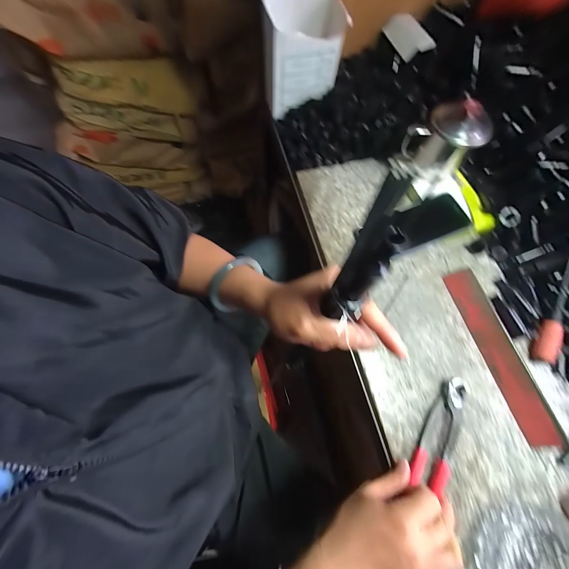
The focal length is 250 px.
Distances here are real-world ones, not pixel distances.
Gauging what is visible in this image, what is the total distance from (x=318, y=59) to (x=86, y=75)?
31.58 inches

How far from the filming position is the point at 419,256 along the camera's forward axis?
389 millimetres

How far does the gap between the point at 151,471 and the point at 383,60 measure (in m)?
0.701

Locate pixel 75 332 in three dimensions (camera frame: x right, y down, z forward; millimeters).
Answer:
(-146, 33, 172)

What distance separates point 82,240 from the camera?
18.3cm

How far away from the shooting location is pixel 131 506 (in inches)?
7.41

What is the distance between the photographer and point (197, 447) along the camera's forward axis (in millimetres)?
277

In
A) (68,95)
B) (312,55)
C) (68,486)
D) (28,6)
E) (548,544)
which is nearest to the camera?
(68,486)

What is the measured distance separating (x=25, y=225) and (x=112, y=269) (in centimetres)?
5.8

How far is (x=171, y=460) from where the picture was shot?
0.232 metres

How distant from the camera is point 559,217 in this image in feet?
1.224

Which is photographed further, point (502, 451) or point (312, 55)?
point (312, 55)

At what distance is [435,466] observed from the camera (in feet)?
0.959

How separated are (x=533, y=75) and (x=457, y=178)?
216mm

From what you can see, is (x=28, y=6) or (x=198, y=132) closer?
(x=28, y=6)

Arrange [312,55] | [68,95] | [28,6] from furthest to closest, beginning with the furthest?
[68,95]
[28,6]
[312,55]

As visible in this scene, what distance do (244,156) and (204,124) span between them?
214mm

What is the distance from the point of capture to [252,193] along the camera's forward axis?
128.6 centimetres

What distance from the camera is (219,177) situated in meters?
1.247

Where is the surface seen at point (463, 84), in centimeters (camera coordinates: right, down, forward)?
(31.3, -35.1, 44.5)

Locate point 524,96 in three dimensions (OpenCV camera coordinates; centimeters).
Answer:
(42.7, -33.7, 45.4)

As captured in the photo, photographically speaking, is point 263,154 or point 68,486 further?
point 263,154

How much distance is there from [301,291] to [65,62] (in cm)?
107.6
